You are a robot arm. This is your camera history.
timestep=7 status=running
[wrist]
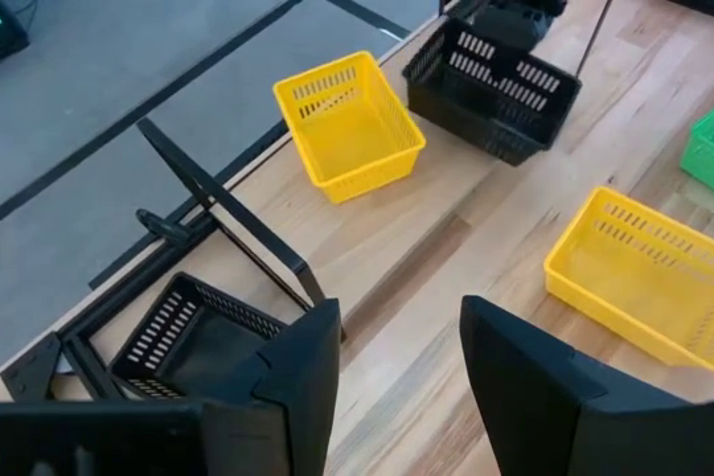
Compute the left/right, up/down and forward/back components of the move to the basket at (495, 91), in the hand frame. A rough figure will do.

14 centimeters right, 5 centimeters up, 41 centimeters forward

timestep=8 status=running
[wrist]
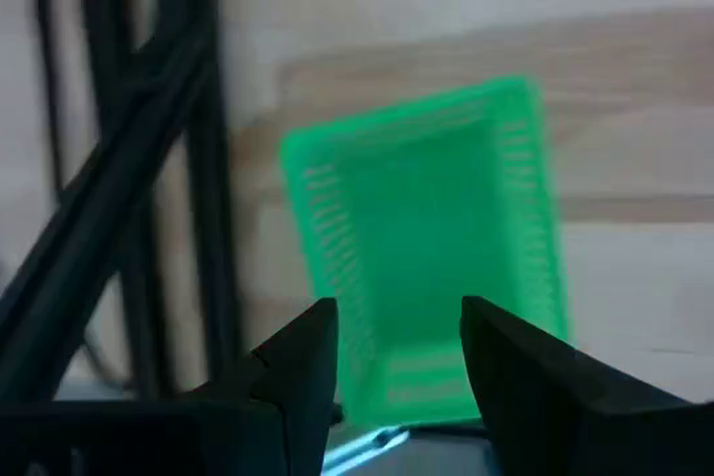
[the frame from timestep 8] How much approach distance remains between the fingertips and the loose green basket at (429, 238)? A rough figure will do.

Roughly 14 centimeters

